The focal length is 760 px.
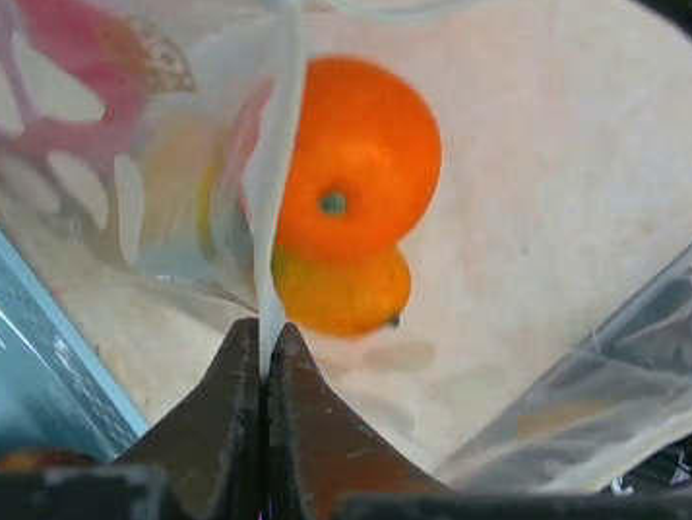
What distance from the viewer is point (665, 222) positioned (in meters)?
0.592

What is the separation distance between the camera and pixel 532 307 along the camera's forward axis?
522mm

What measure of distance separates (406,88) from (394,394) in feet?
0.792

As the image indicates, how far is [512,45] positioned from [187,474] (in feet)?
1.520

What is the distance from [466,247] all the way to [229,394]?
0.392 m

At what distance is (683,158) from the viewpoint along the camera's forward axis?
599mm

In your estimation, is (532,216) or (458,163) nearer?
(458,163)

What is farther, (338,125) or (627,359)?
(627,359)

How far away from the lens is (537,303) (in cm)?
52.4

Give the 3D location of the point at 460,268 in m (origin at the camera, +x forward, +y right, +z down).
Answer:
(0.484, 0.070, 0.005)

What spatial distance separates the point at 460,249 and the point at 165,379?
0.667 feet

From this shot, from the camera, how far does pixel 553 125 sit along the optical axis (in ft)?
1.706

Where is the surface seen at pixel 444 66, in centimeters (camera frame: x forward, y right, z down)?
(46.6, 5.9, -11.7)

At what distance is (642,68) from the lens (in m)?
0.567

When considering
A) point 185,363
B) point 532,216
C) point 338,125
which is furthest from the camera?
point 532,216

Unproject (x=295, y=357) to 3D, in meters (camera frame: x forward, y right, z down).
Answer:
(0.123, -0.008, 0.016)

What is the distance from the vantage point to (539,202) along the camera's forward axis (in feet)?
1.700

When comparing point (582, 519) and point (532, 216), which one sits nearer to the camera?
point (582, 519)

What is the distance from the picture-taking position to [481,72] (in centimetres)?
48.2

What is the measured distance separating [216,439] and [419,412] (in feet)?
1.303

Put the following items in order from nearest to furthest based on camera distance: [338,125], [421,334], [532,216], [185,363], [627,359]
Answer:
[338,125], [185,363], [421,334], [532,216], [627,359]

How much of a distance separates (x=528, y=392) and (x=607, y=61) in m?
0.237

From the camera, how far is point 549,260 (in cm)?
52.7
